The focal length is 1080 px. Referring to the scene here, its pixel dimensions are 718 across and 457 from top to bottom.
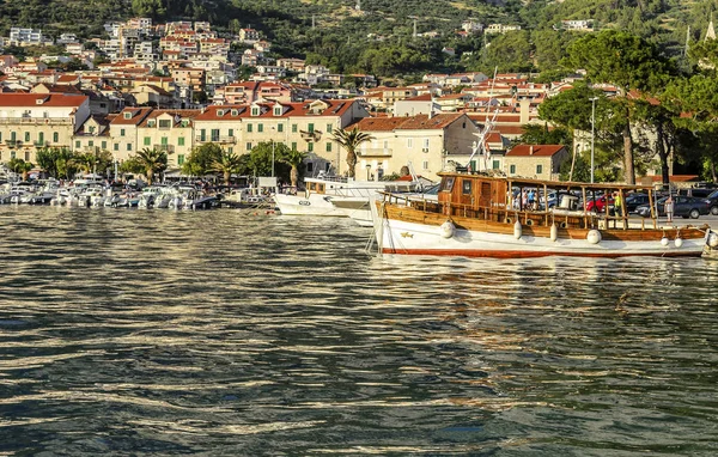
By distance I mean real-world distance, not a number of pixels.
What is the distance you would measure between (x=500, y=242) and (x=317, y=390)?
2188 centimetres

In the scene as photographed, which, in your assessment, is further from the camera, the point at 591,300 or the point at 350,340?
the point at 591,300

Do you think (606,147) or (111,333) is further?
(606,147)

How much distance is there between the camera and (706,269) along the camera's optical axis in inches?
1296

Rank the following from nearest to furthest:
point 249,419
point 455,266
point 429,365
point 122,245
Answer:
point 249,419
point 429,365
point 455,266
point 122,245

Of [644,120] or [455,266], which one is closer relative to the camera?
[455,266]

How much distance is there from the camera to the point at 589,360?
16719mm

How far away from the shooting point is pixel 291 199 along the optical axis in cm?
7156

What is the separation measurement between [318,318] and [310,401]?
6.98 m

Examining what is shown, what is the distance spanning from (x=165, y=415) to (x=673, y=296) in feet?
52.0

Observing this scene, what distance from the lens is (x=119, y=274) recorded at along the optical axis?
28.8 metres

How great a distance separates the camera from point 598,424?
12922mm

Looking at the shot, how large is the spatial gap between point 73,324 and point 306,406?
7556 millimetres

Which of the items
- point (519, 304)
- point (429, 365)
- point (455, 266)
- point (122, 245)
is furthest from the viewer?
point (122, 245)

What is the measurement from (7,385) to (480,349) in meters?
7.34

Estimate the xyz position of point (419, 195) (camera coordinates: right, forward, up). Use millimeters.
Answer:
(3012, 53969, 1640)

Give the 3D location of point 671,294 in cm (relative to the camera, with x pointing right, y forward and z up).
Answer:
(744, 2575, -158)

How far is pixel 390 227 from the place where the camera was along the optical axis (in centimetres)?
3609

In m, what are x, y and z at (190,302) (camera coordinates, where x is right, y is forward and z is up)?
(-3.60, 23.22, -1.58)

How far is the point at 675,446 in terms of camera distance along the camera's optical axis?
39.5 ft

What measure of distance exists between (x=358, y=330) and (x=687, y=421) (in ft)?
24.3

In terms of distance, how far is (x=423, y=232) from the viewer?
35.7 m

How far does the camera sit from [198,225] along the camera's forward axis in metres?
55.3
